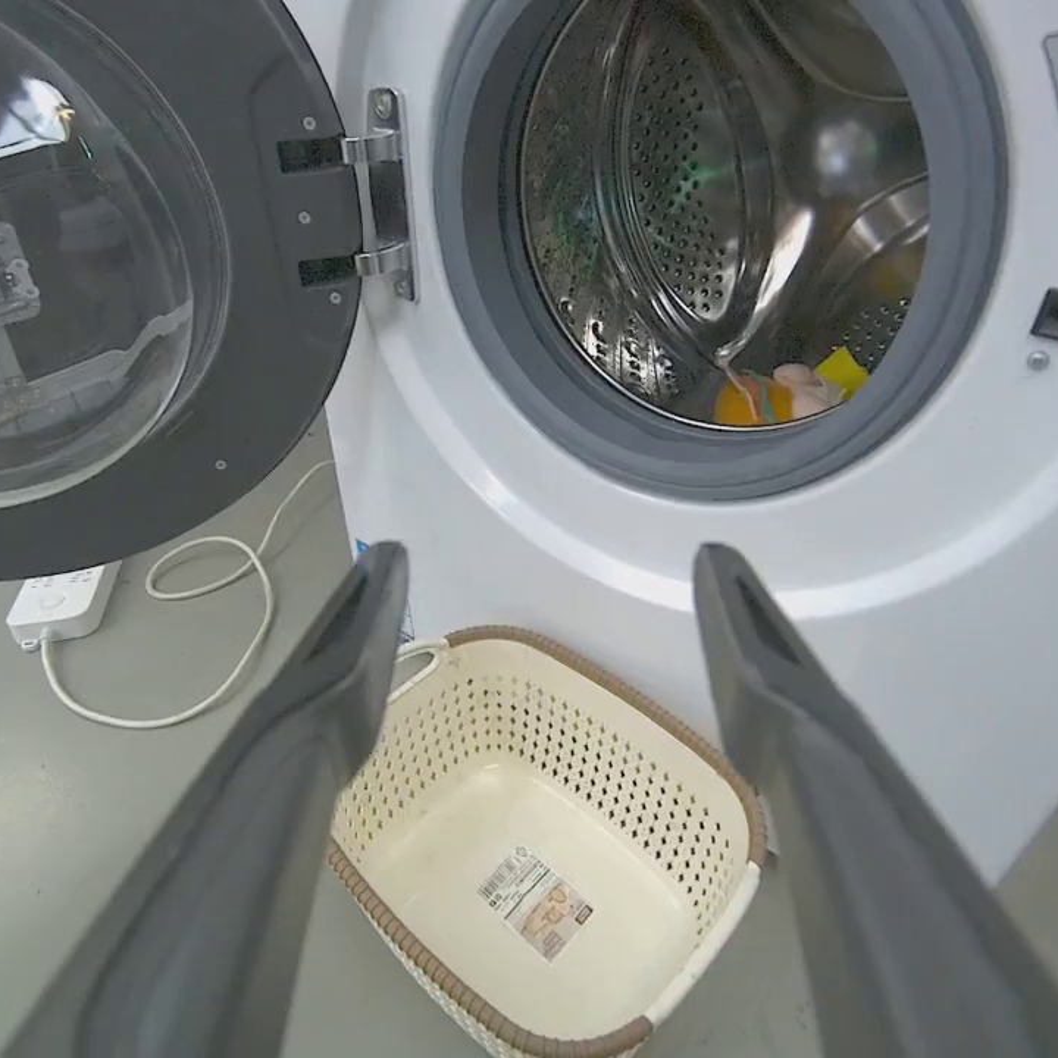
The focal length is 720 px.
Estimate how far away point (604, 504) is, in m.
0.528
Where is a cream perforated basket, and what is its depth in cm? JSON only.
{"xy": [550, 839], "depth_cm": 62.1}
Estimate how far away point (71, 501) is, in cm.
50.4
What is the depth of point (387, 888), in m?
0.583
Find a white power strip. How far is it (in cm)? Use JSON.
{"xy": [59, 604], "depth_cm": 83.3}
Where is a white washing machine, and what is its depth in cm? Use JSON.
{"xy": [876, 288], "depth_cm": 69.3}
